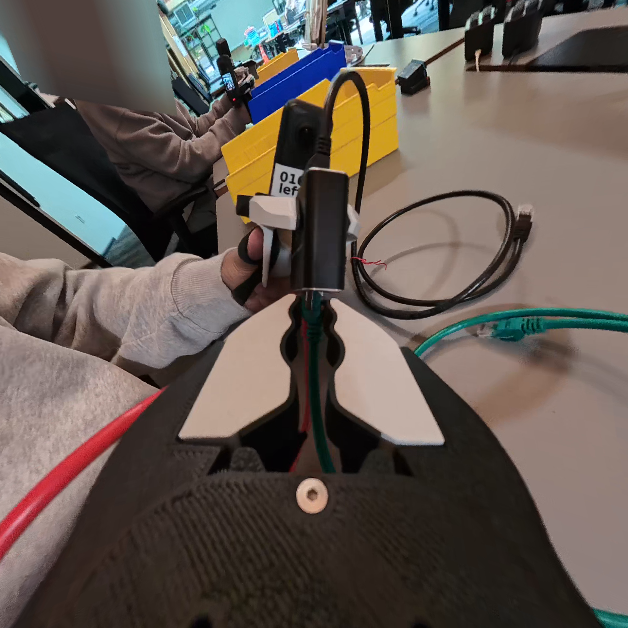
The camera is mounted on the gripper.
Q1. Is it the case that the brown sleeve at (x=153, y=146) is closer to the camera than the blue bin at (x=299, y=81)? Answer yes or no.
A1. No.

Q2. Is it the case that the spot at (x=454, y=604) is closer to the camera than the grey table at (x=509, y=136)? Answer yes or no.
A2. Yes.

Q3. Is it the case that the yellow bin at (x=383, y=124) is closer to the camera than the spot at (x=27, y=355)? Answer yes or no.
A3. No.

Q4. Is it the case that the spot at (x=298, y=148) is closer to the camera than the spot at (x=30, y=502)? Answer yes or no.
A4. No.

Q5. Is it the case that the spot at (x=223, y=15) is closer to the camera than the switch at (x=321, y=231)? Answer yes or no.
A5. No.

